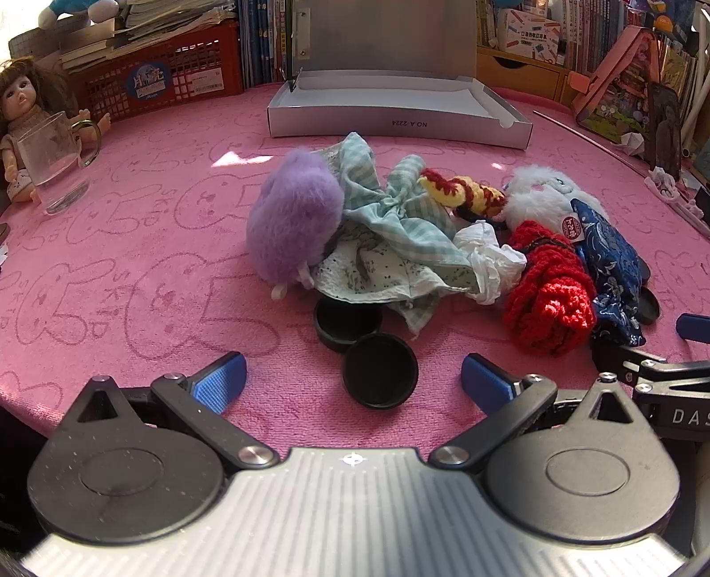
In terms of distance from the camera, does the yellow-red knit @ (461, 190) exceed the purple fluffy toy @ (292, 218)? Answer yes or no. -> yes
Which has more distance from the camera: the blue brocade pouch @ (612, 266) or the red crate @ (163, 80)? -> the red crate
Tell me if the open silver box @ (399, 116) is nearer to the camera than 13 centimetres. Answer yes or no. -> no
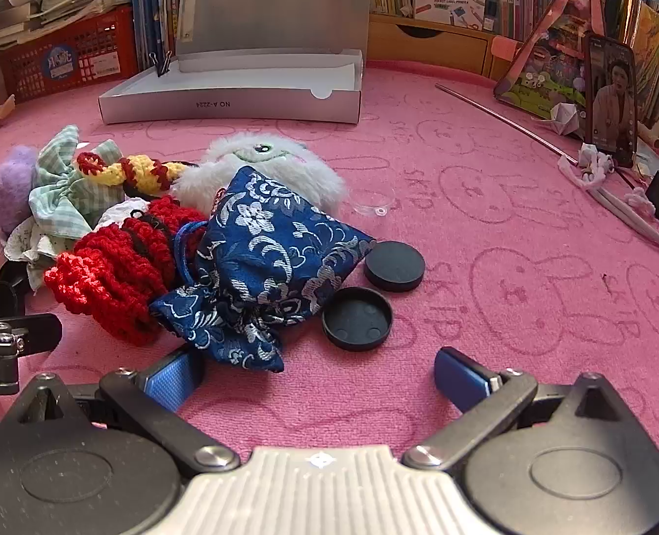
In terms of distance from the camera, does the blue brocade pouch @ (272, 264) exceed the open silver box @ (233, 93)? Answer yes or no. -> no
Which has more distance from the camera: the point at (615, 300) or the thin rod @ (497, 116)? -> the thin rod @ (497, 116)
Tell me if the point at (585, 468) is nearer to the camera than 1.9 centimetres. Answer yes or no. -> no
